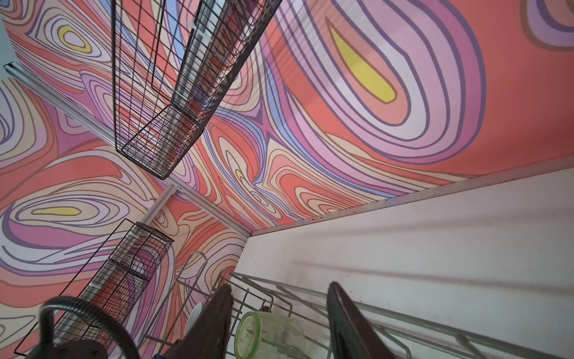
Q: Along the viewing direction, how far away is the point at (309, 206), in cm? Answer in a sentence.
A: The z-distance from the camera to the point at (309, 206) is 59.9 centimeters.
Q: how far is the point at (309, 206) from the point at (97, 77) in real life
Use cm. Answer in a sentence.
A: The distance separating the point at (97, 77) and the point at (309, 206) is roughly 68.9 centimeters.
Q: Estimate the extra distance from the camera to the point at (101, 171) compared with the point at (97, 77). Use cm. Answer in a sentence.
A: Seen from the camera, the point at (101, 171) lies further off than the point at (97, 77) by about 13.7 centimeters.
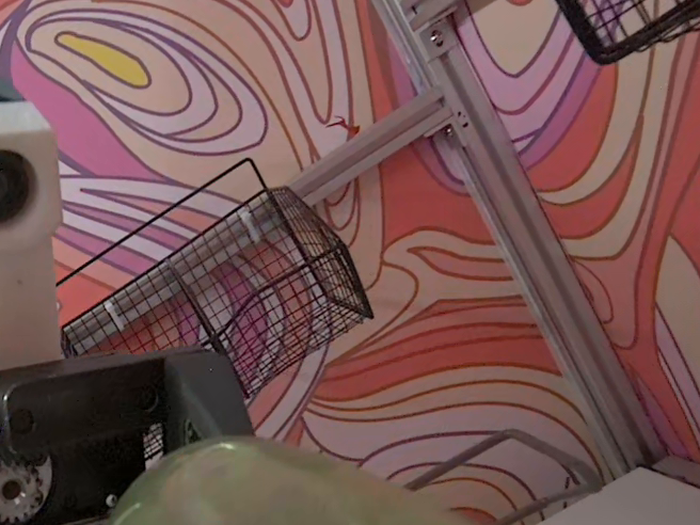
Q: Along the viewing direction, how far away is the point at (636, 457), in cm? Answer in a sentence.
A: The z-distance from the camera to the point at (636, 457) is 85.1 centimeters.
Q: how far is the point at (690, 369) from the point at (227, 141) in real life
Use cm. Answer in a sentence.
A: The distance separating the point at (227, 141) and the point at (690, 369) is roughly 43.9 centimeters.
